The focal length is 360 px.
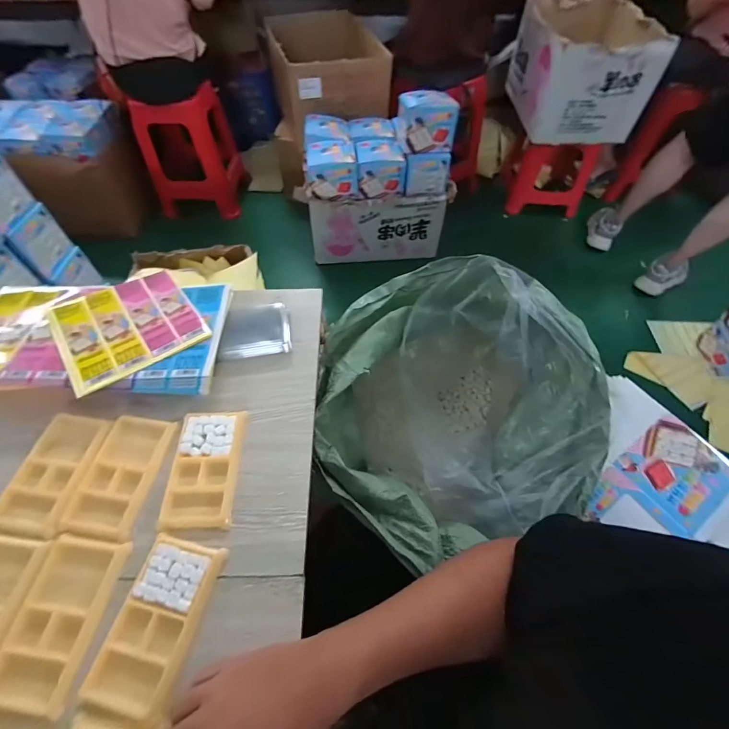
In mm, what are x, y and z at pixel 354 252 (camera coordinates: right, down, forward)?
(-39, -449, 1432)

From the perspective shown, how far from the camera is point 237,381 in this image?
1.590 feet

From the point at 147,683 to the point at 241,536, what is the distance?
0.138 meters

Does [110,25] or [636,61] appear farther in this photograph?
[636,61]

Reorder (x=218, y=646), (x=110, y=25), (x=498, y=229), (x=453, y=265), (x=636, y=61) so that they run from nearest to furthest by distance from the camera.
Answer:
(x=218, y=646)
(x=453, y=265)
(x=110, y=25)
(x=636, y=61)
(x=498, y=229)

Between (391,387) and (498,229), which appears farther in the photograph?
(498,229)

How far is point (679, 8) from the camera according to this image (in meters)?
1.650

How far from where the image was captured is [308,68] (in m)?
1.249

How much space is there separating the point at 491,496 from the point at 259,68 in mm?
2221

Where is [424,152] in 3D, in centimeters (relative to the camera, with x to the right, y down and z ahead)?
(20.4, -71.9, 121.3)

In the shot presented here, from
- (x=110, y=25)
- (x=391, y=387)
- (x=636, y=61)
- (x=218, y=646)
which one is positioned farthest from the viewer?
(x=636, y=61)

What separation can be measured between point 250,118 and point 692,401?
7.693ft

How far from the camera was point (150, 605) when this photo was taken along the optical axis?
344 mm

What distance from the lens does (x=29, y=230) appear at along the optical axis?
83.1 centimetres

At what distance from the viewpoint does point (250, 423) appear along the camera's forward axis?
1.462 feet

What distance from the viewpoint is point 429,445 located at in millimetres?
637

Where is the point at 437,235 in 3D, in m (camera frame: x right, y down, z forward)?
(0.295, -0.519, 1.440)

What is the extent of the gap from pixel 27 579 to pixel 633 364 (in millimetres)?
1597

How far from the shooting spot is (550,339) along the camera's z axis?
0.539m

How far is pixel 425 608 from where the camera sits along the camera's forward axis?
347 millimetres

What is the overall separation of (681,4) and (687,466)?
2.269 metres

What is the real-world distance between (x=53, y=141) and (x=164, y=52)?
18.69 inches

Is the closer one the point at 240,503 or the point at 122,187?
the point at 240,503
